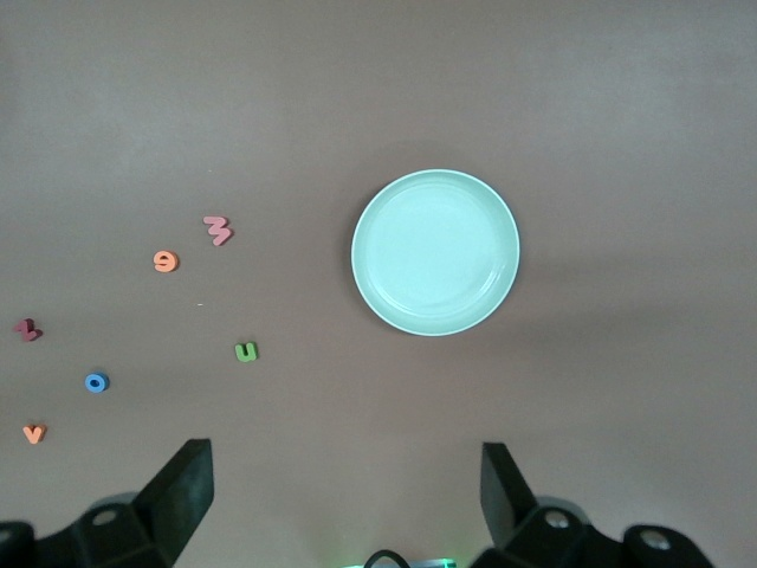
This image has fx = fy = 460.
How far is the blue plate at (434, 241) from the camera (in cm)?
54.5
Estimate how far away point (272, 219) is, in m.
0.548
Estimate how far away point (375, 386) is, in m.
0.602
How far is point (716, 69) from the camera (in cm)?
52.5
